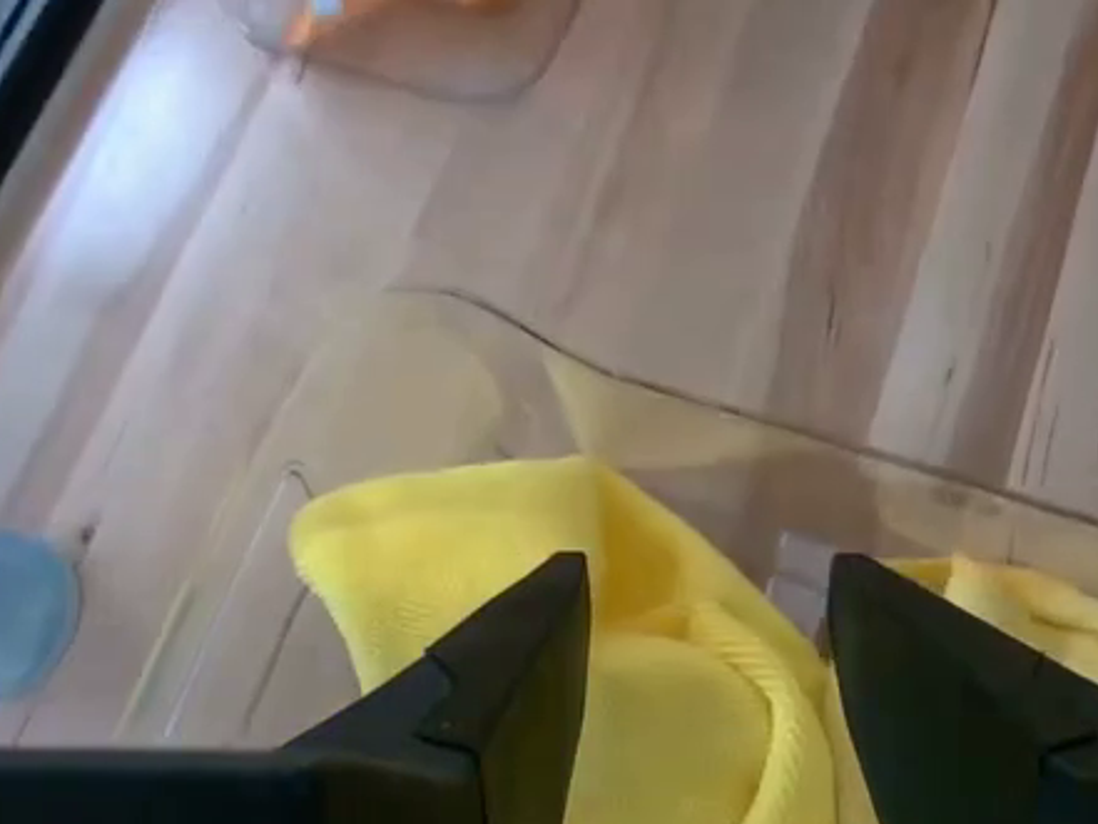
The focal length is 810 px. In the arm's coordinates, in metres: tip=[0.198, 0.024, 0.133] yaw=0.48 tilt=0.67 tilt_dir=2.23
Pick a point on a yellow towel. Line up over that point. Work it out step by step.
Yellow towel: at (666, 673)
Going straight down, the gripper lands at: (741, 644)
Error right in the picture ≈ -0.017 m
Error up in the picture ≈ -0.007 m
Picture right, in the arm's axes = (cos(yaw), sin(yaw)) = (cos(0.48), sin(0.48)) = (0.887, 0.462)
Picture up, in the arm's axes = (-sin(yaw), cos(yaw)) = (-0.462, 0.887)
Move = error right * picture right + error up * picture up = -0.017 * (0.887, 0.462) + (-0.007) * (-0.462, 0.887) = (-0.012, -0.014) m
Target = tip + move = (0.198, 0.024) + (-0.012, -0.014) = (0.186, 0.010) m
Length of the move = sqrt((-0.012)^2 + (-0.014)^2) = 0.018 m
Lined up already (within 0.02 m)? 0.018 < 0.02, so yes
